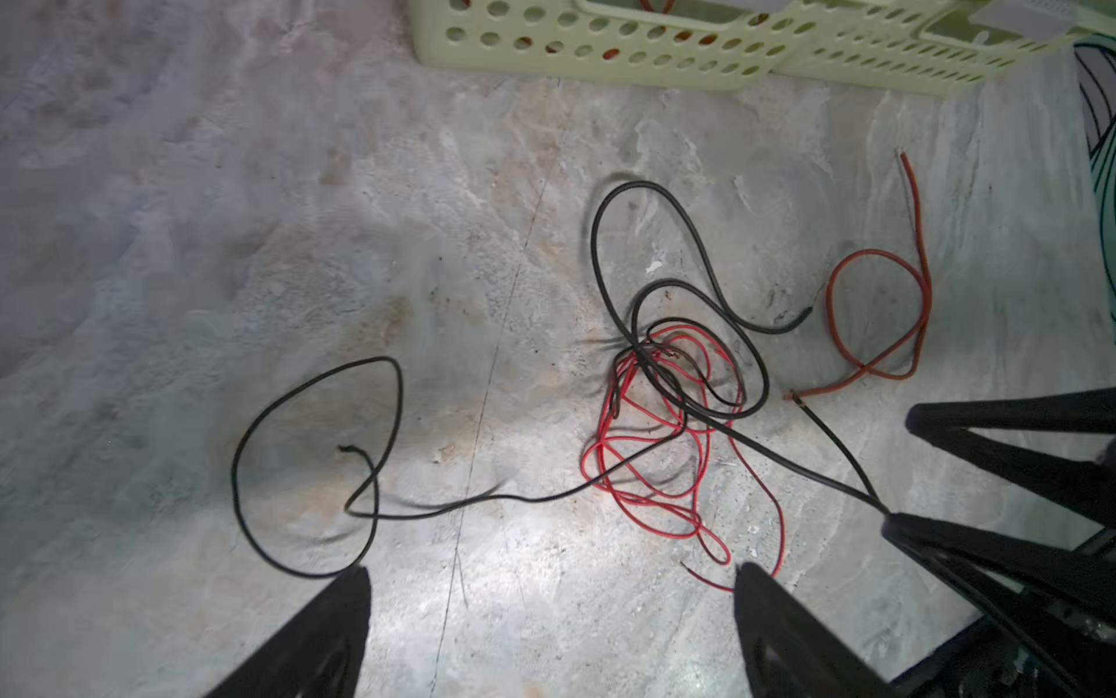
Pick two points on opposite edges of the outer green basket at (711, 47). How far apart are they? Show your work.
Physical size ≈ 19.0 cm
Edge pixels: (414, 45), (801, 45)
Apparent size = 801 - 414 = 387 px
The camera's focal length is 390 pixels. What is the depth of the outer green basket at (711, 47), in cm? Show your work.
Distance = focal length × physical size / apparent size = 390 × 19.0 / 387 = 19.1 cm
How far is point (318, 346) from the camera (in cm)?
16.2
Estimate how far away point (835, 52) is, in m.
0.232
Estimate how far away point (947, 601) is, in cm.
29.3
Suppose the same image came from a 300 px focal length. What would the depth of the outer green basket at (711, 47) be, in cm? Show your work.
Distance = focal length × physical size / apparent size = 300 × 19.0 / 387 = 14.7 cm
